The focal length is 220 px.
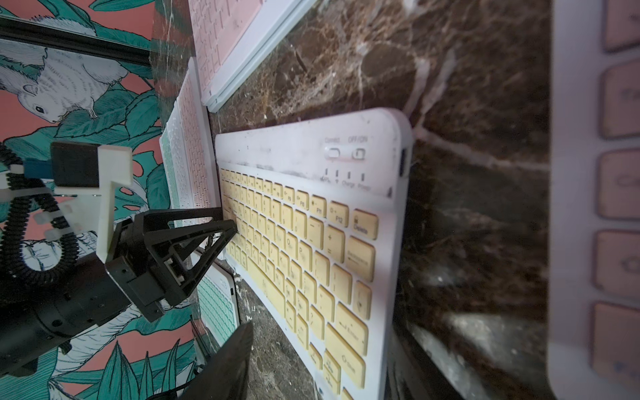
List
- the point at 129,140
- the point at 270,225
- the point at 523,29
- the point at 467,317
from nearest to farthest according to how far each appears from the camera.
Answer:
the point at 523,29, the point at 467,317, the point at 270,225, the point at 129,140

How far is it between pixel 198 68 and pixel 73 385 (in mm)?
764

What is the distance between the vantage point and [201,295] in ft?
1.510

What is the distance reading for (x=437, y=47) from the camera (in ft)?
0.258

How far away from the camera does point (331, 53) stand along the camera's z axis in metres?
0.116

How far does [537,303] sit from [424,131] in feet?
0.205

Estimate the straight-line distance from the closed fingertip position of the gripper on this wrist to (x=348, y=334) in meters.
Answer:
0.015

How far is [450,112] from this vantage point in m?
0.078

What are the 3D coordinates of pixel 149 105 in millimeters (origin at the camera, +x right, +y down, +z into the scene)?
(-484, -269, 645)

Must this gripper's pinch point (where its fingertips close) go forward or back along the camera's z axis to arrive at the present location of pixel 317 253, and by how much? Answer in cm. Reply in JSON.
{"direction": "forward", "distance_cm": 2.1}

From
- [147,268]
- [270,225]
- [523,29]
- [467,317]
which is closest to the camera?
[523,29]

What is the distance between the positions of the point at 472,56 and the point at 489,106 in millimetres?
16

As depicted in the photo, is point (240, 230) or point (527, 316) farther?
point (240, 230)

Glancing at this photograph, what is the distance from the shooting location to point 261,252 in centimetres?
18.3

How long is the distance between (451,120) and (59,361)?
2.847 ft

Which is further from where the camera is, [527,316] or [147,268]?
[147,268]

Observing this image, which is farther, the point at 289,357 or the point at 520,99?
the point at 289,357

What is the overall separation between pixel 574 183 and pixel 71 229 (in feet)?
0.956

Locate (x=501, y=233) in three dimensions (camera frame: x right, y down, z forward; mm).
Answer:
(59, 8, 72)

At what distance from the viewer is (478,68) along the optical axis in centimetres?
7.1

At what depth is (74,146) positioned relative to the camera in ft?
0.546

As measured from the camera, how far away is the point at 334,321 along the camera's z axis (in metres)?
0.110

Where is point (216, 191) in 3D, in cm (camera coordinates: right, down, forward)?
(-13.0, -1.7, 29.2)

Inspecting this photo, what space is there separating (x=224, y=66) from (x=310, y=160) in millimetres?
148

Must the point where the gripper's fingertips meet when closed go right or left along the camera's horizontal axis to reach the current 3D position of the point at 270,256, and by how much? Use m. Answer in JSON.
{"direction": "left", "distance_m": 0.035}

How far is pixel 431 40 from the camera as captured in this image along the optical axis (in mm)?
80

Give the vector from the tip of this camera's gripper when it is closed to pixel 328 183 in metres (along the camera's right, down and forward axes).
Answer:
(0.005, -0.060, 0.008)
